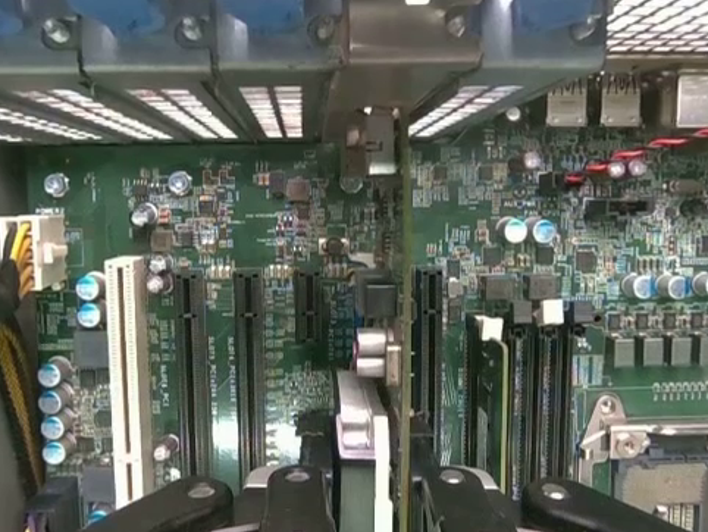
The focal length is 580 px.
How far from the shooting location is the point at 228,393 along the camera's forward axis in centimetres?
20.2

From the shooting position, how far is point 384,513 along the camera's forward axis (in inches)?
4.88

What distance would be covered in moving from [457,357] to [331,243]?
6.1 centimetres

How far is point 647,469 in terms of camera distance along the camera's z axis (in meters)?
0.216

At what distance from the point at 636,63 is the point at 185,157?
143 millimetres

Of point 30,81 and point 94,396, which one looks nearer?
point 30,81

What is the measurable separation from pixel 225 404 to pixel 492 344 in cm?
9.4

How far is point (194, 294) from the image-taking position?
19.4cm

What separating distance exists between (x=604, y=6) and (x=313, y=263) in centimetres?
12.9

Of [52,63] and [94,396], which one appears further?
[94,396]

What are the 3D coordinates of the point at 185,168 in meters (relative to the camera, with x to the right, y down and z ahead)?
(-0.057, -0.033, 0.194)

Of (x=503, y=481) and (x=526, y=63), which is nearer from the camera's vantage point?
(x=526, y=63)

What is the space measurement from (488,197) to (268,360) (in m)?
0.096

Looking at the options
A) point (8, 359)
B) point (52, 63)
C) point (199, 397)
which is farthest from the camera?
point (199, 397)

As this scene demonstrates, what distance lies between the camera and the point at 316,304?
0.646ft

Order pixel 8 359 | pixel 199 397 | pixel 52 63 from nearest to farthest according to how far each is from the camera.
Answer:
pixel 52 63 → pixel 8 359 → pixel 199 397

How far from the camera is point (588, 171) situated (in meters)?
0.180

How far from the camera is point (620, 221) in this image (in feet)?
0.681

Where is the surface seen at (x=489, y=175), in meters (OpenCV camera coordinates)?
(0.047, -0.031, 0.202)

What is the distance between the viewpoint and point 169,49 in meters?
0.087

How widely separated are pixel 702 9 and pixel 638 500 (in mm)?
170

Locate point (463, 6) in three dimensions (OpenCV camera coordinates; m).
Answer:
(0.017, -0.039, 0.087)

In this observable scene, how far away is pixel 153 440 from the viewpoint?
0.200 m
